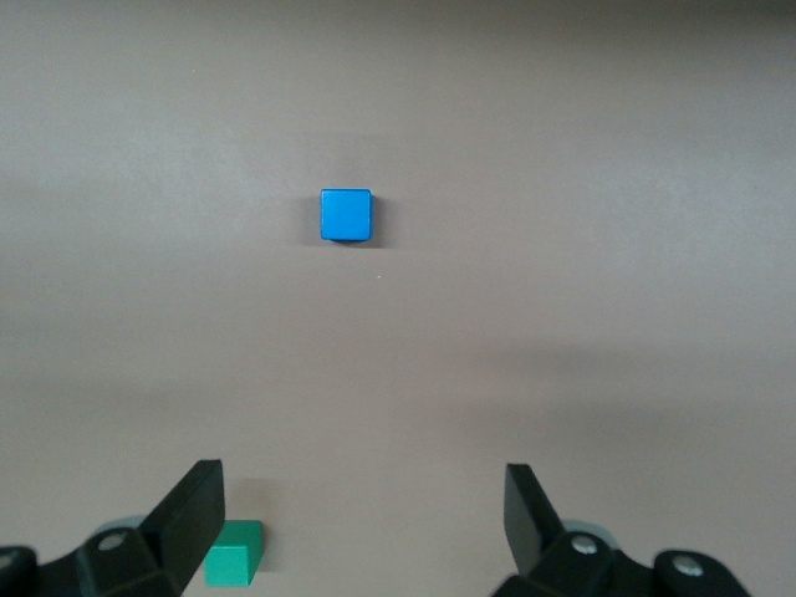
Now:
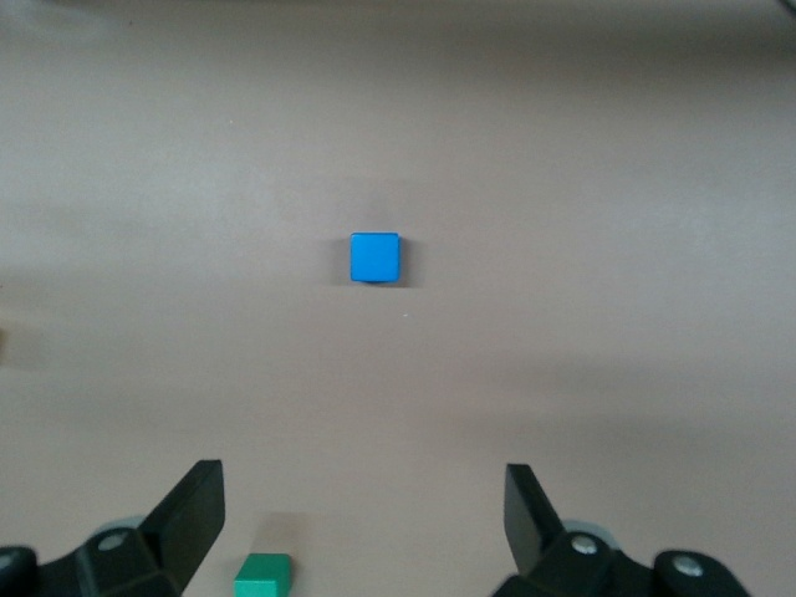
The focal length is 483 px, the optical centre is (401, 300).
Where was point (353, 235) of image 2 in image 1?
[323, 191]
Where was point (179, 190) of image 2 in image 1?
[139, 144]
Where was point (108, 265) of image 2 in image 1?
[65, 223]
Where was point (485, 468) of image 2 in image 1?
[460, 431]
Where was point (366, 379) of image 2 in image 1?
[338, 343]
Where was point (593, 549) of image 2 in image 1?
on the gripper
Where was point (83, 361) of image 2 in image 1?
[41, 325]
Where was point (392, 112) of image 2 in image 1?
[364, 63]
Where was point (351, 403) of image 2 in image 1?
[323, 367]
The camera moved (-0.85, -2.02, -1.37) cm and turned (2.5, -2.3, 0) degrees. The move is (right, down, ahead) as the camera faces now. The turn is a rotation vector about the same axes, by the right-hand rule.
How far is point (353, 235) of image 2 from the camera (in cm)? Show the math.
In image 1: (323, 191)
Lens distortion: small
Corrected for the turn = (323, 191) rotated by (-2.5, 2.3, 0) degrees = (343, 213)
Disparity in y = 213 - 235 = -22 px
Pixels from centre = 213 - 300 = -87 px
Depth = (focal length * move down - pixels from centre * move ahead) / disparity = (483 * (-2.02) - (-87) * (-1.37)) / (-22) = (-975.66 - 119.19) / (-22) = -1094.85 / (-22) = 49.8 cm
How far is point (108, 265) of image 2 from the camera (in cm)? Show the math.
In image 1: (65, 223)
Lens distortion: small
Corrected for the turn = (65, 223) rotated by (-2.5, 2.3, 0) degrees = (95, 246)
Disparity in y = 246 - 265 = -19 px
Pixels from centre = 246 - 300 = -54 px
Depth = (focal length * move down - pixels from centre * move ahead) / disparity = (483 * (-2.02) - (-54) * (-1.37)) / (-19) = (-975.66 - 73.98) / (-19) = -1049.64 / (-19) = 55.2 cm
